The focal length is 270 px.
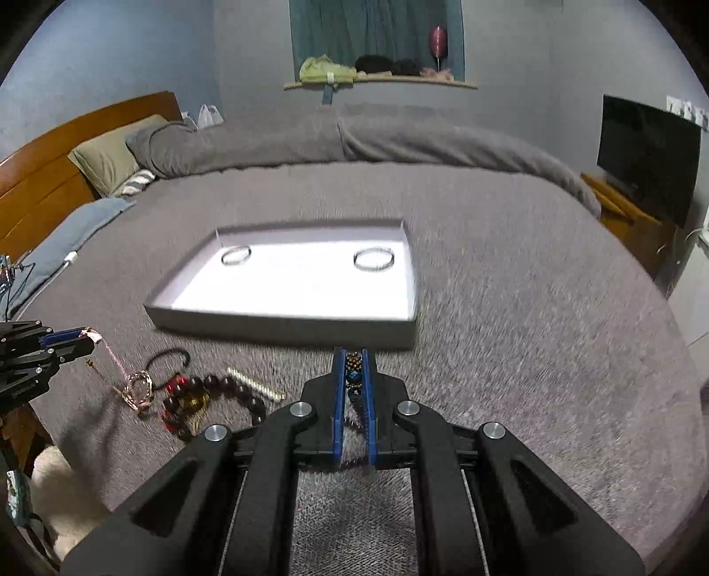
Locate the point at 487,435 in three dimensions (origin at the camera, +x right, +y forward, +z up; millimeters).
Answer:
(38, 61, -40)

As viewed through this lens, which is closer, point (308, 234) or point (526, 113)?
point (308, 234)

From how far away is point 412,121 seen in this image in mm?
729

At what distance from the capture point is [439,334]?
0.23m

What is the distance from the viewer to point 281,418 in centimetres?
7.2

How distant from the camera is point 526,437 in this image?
0.16m

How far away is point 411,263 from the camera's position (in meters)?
0.28

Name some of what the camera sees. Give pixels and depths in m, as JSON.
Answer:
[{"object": "pink coil", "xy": [140, 388], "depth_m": 0.201}]

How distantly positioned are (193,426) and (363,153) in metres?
0.77

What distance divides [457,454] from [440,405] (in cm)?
13.9

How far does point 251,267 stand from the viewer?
0.35 meters

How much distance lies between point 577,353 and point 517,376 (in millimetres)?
82

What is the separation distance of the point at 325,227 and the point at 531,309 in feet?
0.93

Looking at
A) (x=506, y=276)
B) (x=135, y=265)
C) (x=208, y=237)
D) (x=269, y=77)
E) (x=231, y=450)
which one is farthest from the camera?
(x=269, y=77)

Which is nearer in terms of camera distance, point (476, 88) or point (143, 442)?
point (143, 442)

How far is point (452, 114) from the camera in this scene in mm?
1076

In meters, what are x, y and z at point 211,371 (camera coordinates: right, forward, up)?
(-0.126, 0.217, -0.073)

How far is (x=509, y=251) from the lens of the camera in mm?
332
